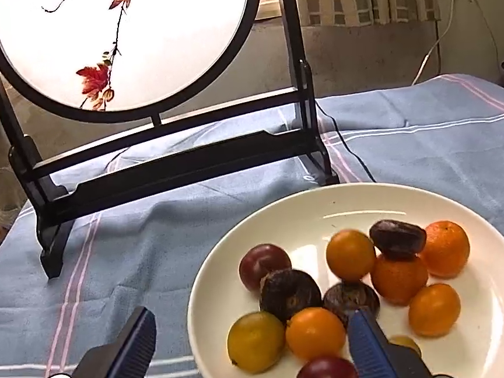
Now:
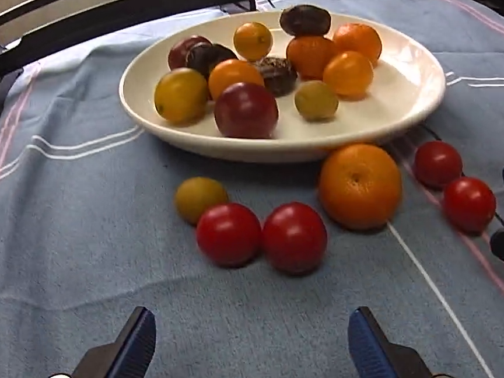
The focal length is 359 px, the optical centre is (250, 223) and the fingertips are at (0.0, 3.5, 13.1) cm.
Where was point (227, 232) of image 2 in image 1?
out of view
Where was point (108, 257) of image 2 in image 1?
out of view
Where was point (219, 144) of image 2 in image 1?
out of view
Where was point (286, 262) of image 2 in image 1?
out of view
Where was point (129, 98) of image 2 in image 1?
[199, 327]
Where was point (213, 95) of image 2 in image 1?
[291, 347]
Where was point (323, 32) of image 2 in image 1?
[412, 254]
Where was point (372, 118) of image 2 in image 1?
[456, 365]
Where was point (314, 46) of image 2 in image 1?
[402, 275]
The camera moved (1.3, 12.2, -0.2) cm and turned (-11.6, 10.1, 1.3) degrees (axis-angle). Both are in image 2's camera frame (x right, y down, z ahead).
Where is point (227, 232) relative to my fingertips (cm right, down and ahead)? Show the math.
Match in image 1: out of view, so can't triangulate
Estimated depth ≈ 16.2 cm
Right of the camera = (x − centre x) × depth ÷ focal length = (227 − 250) × 16.2 ÷ 359 = -1.0 cm
Down from the camera = (y − centre y) × depth ÷ focal length = (232 − 223) × 16.2 ÷ 359 = 0.4 cm
Offset = (right, down, depth) − fingertips = (-1.0, 0.4, 16.2) − (0.0, 3.5, 13.1) = (-1.0, -3.1, 3.1) cm
If I closed now, would that point be between the fingertips? no
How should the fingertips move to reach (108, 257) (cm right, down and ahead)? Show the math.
Match in image 1: out of view, so can't triangulate
Estimated depth ≈ 18.3 cm
Right of the camera ≈ -7.7 cm
Down from the camera ≈ 1.8 cm
Offset = (right, down, depth) − fingertips = (-7.7, 1.8, 18.3) − (0.0, 3.5, 13.1) = (-7.7, -1.7, 5.2) cm
If I closed now, would that point be between the fingertips? no
